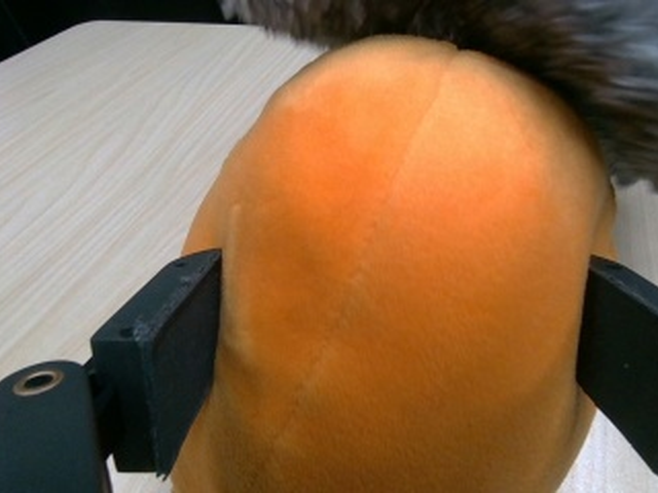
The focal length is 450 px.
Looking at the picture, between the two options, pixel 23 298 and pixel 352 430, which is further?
pixel 23 298

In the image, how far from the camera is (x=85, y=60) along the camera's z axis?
452 mm

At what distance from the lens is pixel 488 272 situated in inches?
2.68

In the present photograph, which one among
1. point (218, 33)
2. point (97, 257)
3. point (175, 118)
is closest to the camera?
point (97, 257)

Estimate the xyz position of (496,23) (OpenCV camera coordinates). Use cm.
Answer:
(3.0, -4.0, 7.7)

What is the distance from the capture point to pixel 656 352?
2.64 inches

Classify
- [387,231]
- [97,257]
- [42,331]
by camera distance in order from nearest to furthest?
[387,231] → [42,331] → [97,257]

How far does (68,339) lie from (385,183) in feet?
0.637

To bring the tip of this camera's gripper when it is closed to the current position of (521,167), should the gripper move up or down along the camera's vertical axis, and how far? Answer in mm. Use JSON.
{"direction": "up", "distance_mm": 20}

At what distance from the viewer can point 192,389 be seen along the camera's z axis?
0.252 ft

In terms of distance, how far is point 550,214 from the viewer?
7.1cm

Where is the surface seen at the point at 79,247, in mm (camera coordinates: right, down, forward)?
(-137, 1, 250)

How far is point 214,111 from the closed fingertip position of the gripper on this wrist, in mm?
277

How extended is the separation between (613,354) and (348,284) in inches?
1.96

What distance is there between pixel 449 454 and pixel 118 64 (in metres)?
0.473

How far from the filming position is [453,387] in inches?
2.74

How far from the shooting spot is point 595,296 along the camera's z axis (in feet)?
0.267

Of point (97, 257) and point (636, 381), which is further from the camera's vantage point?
point (97, 257)

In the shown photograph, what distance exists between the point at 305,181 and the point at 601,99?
0.055 m

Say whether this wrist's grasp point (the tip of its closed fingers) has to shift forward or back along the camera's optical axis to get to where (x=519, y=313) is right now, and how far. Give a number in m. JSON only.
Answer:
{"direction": "back", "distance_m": 0.043}

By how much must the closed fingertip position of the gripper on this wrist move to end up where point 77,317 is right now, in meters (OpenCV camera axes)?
(-0.133, 0.026, 0.102)

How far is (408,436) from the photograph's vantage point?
0.070 metres

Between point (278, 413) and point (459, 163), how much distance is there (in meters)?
0.049

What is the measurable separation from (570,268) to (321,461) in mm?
53

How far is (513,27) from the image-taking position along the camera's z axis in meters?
0.076

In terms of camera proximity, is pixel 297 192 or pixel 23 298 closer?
pixel 297 192

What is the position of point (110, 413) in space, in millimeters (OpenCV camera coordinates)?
(-30, 23, 63)
